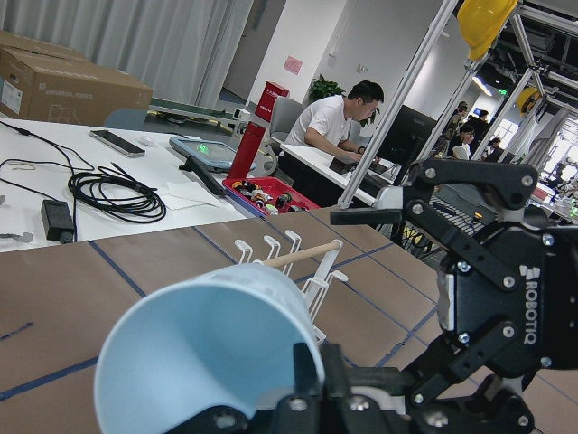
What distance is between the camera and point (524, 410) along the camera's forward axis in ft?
0.71

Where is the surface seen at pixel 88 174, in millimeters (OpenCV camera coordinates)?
(-511, -110, 1053)

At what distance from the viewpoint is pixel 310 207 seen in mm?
1507

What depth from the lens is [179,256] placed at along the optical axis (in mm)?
798

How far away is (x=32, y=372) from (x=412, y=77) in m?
1.22

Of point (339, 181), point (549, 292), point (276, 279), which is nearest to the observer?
point (276, 279)

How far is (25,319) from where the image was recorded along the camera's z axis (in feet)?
1.73

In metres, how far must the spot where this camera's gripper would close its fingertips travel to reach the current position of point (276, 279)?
0.04

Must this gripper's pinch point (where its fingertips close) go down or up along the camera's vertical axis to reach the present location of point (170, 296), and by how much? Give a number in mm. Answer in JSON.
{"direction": "up", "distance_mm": 26}

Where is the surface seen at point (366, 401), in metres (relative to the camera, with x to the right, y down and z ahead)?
(0.020, 0.049, 0.113)

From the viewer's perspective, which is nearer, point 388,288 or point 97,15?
point 388,288

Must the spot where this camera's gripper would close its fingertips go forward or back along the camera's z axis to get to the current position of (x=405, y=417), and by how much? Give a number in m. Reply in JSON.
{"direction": "back", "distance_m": 0.044}

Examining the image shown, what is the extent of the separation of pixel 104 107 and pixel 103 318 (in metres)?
2.74

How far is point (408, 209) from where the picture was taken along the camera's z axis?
0.684ft

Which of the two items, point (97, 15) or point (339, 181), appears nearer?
point (339, 181)

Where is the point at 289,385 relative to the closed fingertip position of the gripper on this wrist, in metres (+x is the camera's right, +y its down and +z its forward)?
(-0.013, 0.020, 0.034)

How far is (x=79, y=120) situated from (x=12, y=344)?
272.6 cm

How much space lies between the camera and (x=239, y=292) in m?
0.20

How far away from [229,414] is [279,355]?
10.0 centimetres

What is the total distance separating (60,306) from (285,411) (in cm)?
56.1

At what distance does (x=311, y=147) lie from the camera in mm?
2529

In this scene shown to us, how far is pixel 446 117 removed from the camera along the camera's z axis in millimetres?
1835

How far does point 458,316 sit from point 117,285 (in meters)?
0.57

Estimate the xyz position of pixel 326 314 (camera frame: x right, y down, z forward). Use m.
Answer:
(0.071, 0.191, 0.841)

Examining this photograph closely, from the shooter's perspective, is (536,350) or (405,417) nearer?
(405,417)

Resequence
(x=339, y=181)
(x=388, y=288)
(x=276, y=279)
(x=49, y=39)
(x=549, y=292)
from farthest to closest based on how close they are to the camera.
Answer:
(x=49, y=39) > (x=339, y=181) > (x=388, y=288) > (x=549, y=292) > (x=276, y=279)

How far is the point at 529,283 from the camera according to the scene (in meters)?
0.21
